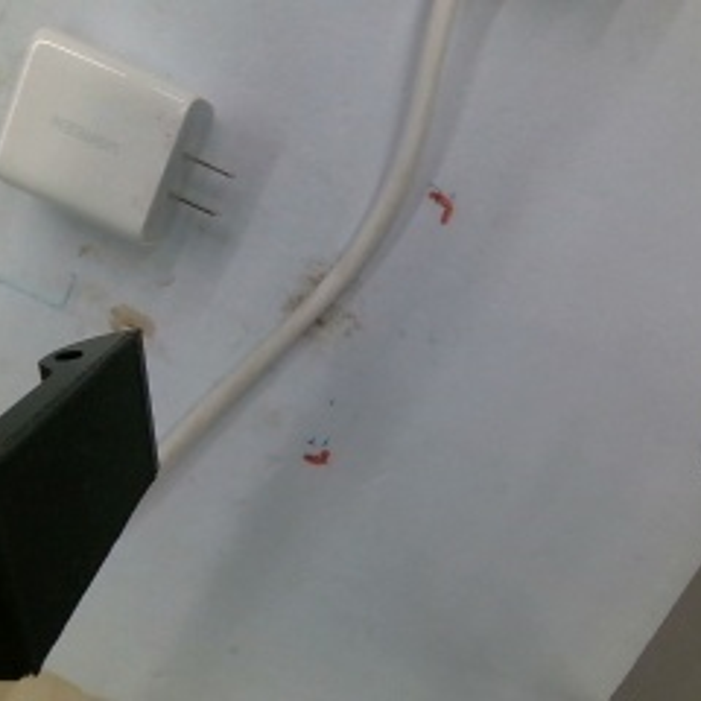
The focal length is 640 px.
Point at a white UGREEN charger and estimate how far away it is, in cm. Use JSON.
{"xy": [103, 127], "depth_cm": 18.0}
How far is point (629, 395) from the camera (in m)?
0.220
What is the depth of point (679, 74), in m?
0.200
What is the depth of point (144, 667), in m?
0.245
